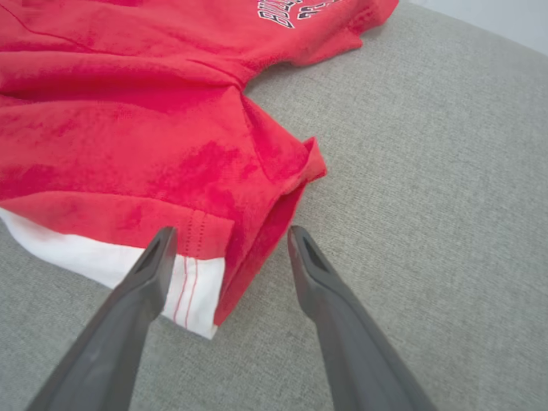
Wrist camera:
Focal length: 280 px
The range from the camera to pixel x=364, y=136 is 7 inches.
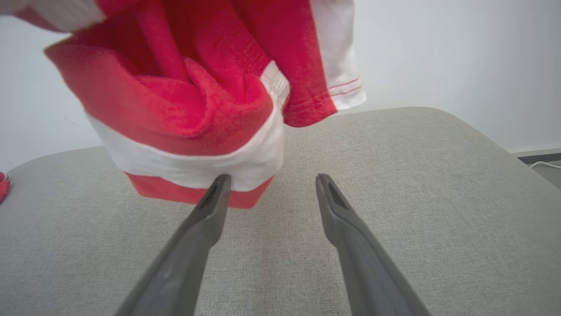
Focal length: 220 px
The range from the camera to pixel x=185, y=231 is 3 inches.
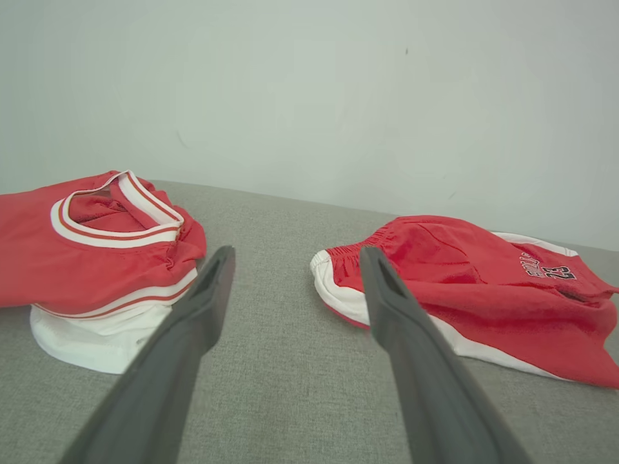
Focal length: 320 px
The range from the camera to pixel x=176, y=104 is 23 inches.
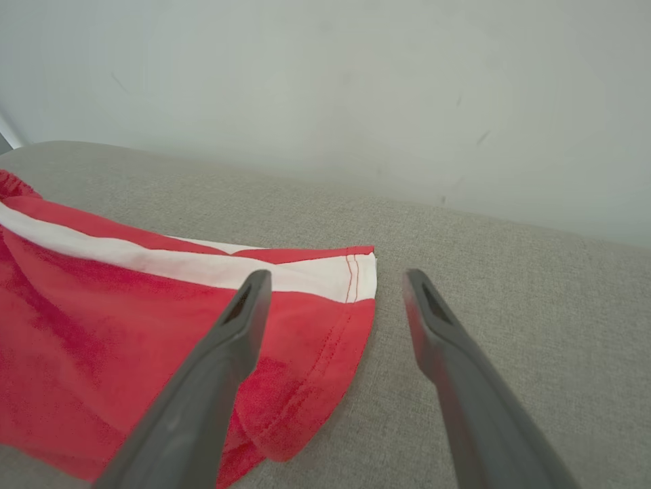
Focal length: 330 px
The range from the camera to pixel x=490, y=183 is 15 inches.
